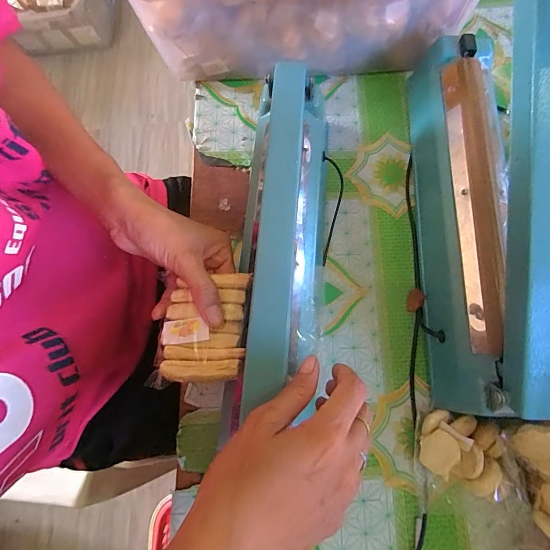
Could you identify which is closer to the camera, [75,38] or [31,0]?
[31,0]

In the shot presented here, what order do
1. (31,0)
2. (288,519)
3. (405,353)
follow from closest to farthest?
(288,519)
(405,353)
(31,0)

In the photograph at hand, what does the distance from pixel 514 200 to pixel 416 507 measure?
29.3 cm

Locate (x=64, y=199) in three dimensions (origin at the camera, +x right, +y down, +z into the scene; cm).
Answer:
(-19.2, -7.2, 34.3)

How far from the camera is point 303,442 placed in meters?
0.199

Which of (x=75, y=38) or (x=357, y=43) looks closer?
(x=357, y=43)

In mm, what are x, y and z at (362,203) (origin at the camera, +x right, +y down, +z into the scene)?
(107, -88, 405)

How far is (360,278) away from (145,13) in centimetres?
36.1

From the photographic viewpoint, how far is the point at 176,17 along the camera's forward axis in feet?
1.159

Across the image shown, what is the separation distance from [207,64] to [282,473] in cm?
43.6

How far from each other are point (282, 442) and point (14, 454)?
177 millimetres

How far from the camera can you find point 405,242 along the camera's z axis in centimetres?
39.3

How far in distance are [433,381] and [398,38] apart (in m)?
0.388

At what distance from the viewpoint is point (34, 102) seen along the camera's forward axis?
11.89 inches

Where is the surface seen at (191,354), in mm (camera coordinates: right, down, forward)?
(-62, 58, 288)

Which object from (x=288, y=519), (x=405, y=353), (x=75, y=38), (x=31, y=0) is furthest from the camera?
(x=75, y=38)

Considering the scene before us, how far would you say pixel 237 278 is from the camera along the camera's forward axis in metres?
0.298

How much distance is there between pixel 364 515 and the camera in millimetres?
346

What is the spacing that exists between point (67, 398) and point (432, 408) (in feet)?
1.026

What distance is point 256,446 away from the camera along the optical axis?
0.204m

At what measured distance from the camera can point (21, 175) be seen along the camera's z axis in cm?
30.2

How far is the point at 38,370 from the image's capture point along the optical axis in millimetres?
275

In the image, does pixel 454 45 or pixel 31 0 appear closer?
pixel 454 45
